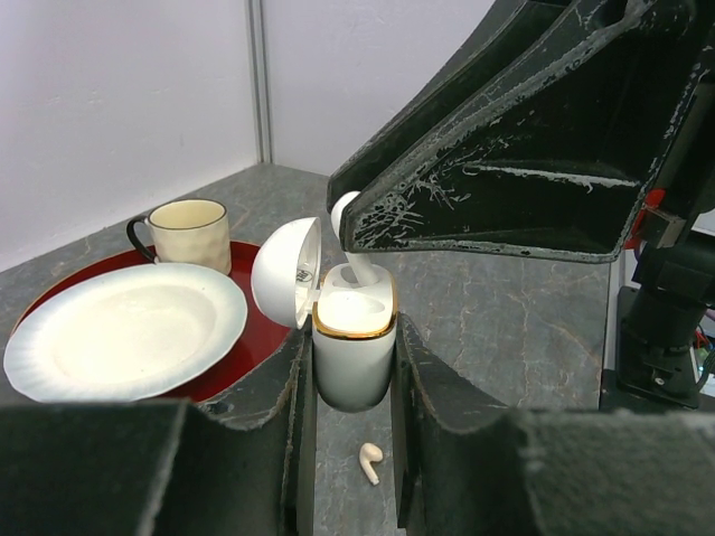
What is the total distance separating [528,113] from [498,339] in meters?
0.409

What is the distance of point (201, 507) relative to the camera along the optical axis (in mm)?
44

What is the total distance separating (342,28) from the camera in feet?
2.612

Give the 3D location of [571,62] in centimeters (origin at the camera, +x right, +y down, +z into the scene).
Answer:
(5.0, -4.8, 10.0)

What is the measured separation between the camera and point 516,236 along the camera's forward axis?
0.128 meters

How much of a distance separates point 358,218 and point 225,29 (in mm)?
859

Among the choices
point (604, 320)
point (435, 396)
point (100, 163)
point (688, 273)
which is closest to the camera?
point (435, 396)

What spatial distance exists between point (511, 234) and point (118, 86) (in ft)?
2.395

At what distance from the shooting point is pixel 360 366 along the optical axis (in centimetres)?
10.9

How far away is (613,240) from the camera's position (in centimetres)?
12.5

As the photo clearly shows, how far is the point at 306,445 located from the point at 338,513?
26.2 centimetres

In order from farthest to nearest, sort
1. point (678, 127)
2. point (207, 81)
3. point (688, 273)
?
1. point (207, 81)
2. point (688, 273)
3. point (678, 127)

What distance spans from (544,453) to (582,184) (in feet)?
0.332

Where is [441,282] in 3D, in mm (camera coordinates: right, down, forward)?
(111, 19, 581)

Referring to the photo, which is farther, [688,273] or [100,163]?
[100,163]

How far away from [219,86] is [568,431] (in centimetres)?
93.1

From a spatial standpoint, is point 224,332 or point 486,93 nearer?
point 486,93

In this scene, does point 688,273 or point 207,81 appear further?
point 207,81

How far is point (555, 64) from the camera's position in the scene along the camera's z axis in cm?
10.2

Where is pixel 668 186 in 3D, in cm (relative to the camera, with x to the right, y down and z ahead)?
(8.9, -2.3, 12.3)

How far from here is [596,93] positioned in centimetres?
11.2

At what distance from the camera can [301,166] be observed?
0.977 metres

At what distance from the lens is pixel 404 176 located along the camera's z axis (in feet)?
0.369
